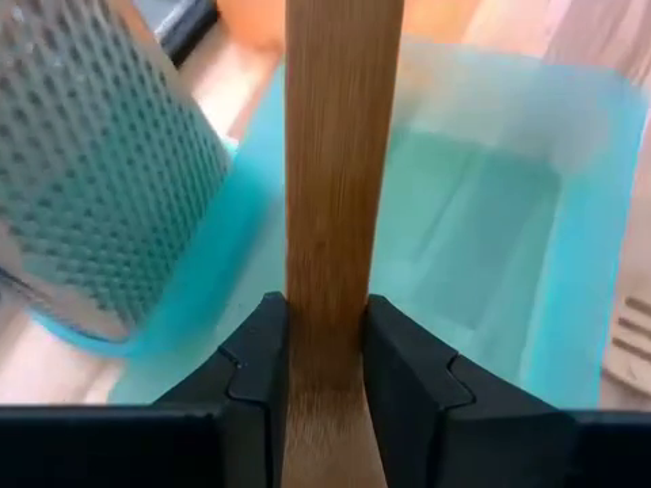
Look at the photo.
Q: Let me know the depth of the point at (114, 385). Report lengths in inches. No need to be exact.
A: Looking through the camera, the point at (114, 385) is about 10 in away.
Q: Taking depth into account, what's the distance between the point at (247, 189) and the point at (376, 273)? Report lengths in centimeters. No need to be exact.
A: Measured in 3D, the distance from the point at (247, 189) to the point at (376, 273) is 10 cm.
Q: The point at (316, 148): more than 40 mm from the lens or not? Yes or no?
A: Yes.
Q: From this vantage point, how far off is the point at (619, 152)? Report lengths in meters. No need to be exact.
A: The estimated depth of the point at (619, 152) from the camera is 0.30 m.
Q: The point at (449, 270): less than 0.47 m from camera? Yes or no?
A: Yes.
